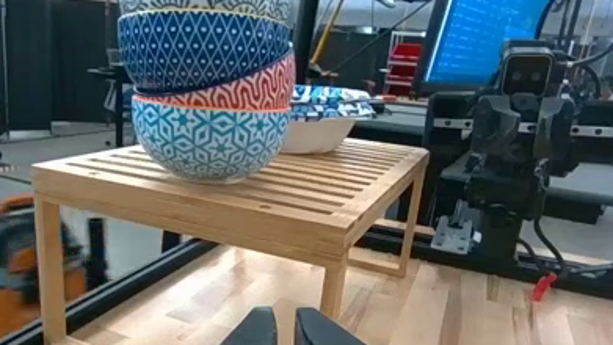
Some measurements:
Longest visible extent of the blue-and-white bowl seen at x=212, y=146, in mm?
99 mm
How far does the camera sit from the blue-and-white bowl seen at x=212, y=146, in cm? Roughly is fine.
33 cm
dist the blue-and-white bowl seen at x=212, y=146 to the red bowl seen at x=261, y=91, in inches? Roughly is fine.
2 in
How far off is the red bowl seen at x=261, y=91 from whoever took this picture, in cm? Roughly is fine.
32 cm
